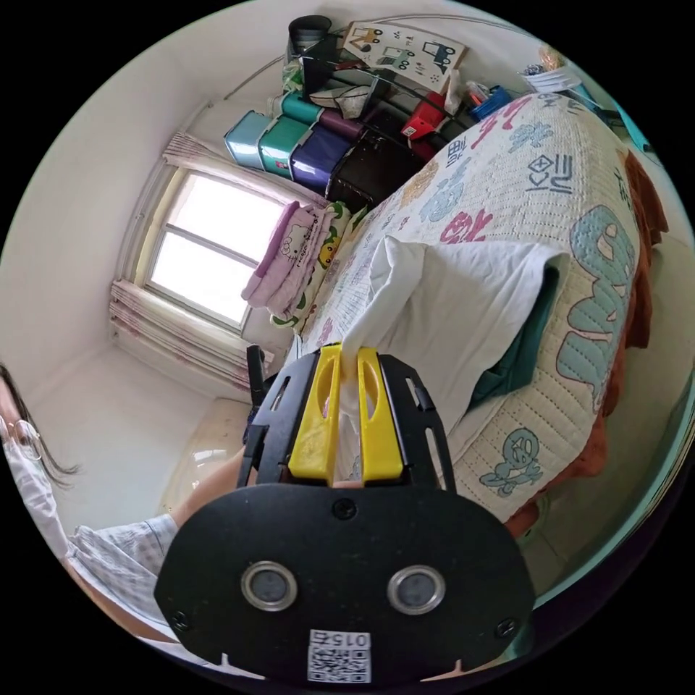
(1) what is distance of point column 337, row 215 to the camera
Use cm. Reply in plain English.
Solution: Point column 337, row 215 sits 145.3 cm from the camera.
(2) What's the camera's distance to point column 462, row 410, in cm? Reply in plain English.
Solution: The camera sees point column 462, row 410 at a depth of 22.5 cm.
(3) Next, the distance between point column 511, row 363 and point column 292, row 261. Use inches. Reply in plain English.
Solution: The distance from point column 511, row 363 to point column 292, row 261 is 64.7 in.
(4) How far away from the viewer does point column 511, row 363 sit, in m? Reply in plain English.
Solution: Point column 511, row 363 is at a depth of 0.184 m.
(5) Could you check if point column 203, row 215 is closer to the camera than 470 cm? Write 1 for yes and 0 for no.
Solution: 1
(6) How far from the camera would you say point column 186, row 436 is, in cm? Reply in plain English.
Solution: Looking through the camera, point column 186, row 436 is about 189.4 cm away.
